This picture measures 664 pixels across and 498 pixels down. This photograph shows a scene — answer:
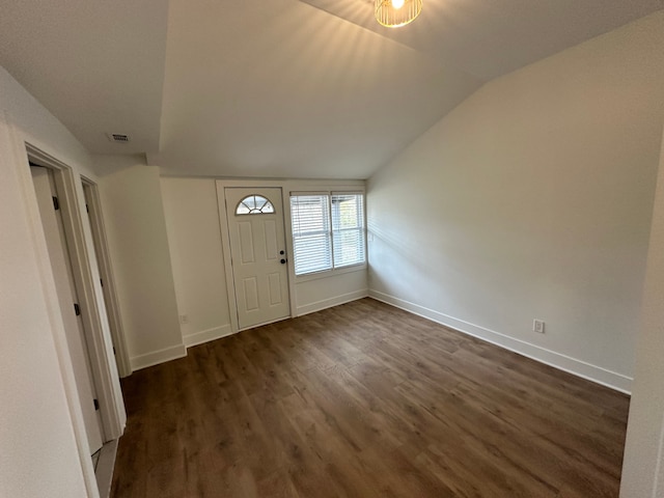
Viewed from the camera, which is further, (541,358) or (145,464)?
(541,358)

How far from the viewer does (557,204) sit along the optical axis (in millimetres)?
2469

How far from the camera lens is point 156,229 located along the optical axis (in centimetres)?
289

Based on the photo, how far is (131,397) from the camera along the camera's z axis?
2.45m

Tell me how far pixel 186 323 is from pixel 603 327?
4.23 meters

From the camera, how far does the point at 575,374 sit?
2490 mm

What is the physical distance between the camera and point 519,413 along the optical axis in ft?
6.82

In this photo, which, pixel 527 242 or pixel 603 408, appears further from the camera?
pixel 527 242

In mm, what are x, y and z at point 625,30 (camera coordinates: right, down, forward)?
(2113, -1575, 1956)

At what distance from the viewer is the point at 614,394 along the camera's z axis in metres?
2.22

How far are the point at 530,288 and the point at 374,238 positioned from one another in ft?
7.77

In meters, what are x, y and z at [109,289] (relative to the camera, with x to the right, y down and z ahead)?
(-2.15, 0.40, 2.62)

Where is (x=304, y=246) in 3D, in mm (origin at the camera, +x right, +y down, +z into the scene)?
(-426, -40, 4203)

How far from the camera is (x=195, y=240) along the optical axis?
10.9 feet

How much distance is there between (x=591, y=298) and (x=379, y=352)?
199 cm

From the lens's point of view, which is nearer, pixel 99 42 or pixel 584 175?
pixel 99 42

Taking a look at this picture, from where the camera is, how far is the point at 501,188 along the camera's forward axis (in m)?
2.85

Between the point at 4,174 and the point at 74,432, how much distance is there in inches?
43.7

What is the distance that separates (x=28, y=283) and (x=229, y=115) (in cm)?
192

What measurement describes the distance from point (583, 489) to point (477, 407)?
2.29 ft

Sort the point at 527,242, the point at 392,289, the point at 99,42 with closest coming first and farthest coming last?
the point at 99,42 < the point at 527,242 < the point at 392,289

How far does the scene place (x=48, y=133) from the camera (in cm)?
146

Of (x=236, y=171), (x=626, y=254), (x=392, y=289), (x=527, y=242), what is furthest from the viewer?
(x=392, y=289)
